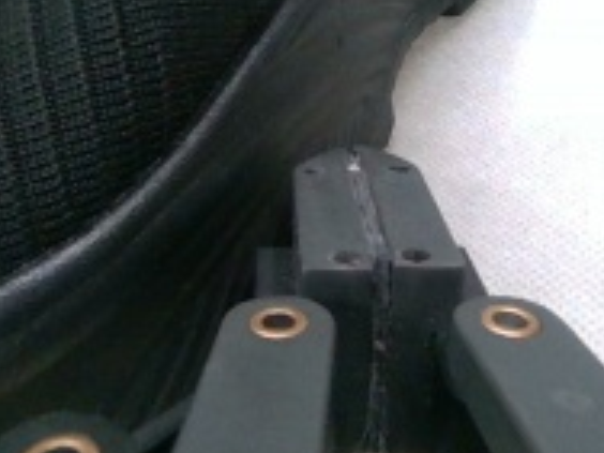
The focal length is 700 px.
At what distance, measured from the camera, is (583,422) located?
0.06m

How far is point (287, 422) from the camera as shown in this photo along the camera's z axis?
59 millimetres

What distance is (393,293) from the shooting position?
0.08 metres

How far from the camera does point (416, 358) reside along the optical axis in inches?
3.28

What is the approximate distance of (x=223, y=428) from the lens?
5.9 centimetres

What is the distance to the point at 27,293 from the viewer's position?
10.5cm

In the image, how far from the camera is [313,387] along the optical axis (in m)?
0.06

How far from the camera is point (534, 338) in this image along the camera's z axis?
70 mm

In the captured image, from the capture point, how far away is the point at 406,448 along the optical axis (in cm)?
8.7

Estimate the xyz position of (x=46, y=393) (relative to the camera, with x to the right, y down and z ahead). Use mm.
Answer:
(-34, 22, 94)
